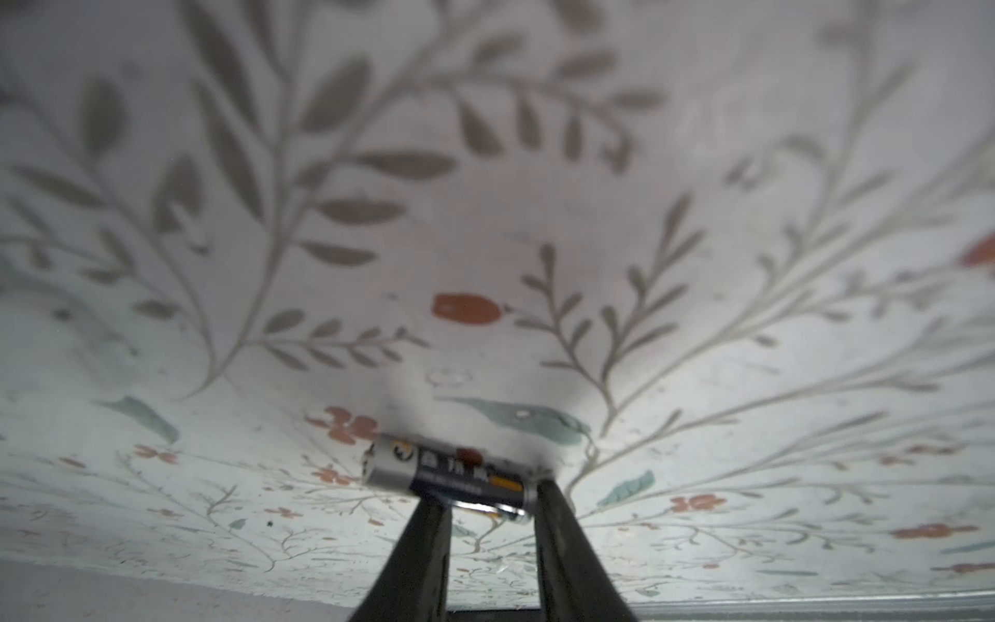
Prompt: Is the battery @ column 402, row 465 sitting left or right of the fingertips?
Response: left

